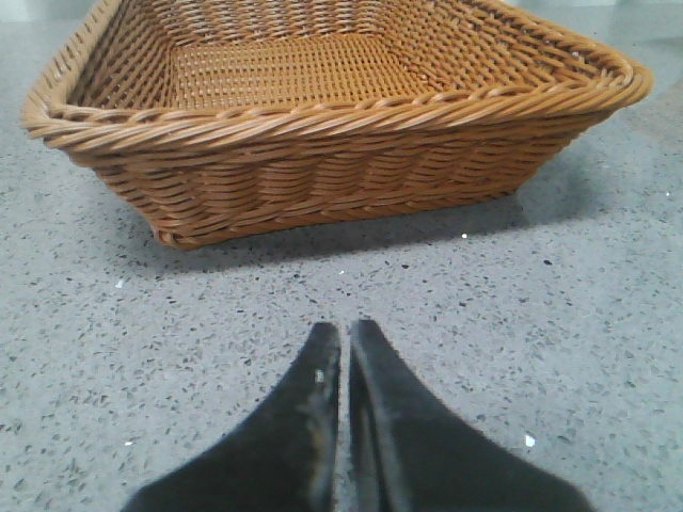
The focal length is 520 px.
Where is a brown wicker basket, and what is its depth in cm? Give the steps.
Location: (321, 117)
Edge pixels: (24, 124), (597, 124)
Size in pixels = 597 - 24 = 573 px
Actual size ≈ 20.7 cm
Distance from the camera = focal length × actual size / size in pixels = 520 × 20.7 / 573 = 18.8 cm
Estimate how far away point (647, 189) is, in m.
0.27
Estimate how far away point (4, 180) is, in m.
0.27
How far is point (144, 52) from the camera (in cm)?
32.6
